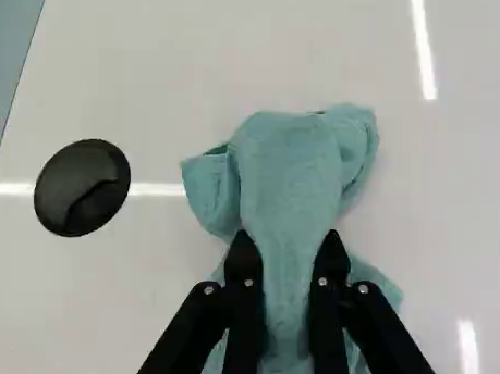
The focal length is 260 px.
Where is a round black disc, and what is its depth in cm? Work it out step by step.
Location: (82, 186)
Edge pixels: (43, 225), (120, 148)
Apparent size = sqrt((120 - 43)**2 + (225 - 148)**2) = 109 px
True size ~ 9.1 cm
Distance = focal length * true size / apparent size = 260 * 9.1 / 109 = 21.7 cm
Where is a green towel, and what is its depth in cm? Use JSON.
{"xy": [294, 163], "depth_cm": 13.5}
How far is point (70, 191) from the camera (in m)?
0.23
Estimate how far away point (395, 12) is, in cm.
26.1
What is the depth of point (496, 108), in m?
0.23
